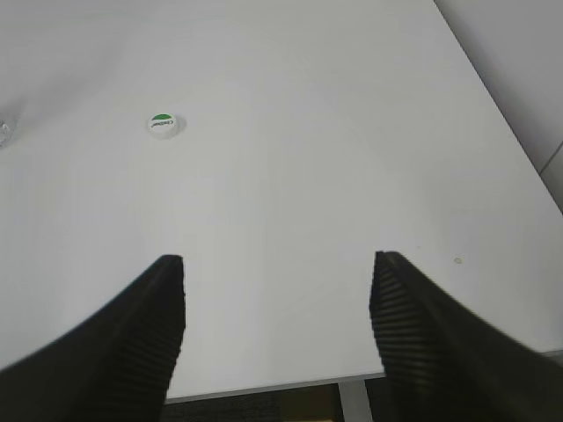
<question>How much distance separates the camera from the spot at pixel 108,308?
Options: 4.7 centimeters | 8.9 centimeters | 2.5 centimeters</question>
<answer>8.9 centimeters</answer>
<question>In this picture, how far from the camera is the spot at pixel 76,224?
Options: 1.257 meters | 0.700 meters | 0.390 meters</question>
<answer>0.390 meters</answer>
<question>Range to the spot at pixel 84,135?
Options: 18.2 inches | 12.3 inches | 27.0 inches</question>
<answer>18.2 inches</answer>
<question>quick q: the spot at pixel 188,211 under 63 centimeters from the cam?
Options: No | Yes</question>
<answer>Yes</answer>
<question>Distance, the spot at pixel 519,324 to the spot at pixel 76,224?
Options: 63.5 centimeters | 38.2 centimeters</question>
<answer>38.2 centimeters</answer>
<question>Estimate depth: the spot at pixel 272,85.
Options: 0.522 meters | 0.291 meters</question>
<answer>0.522 meters</answer>
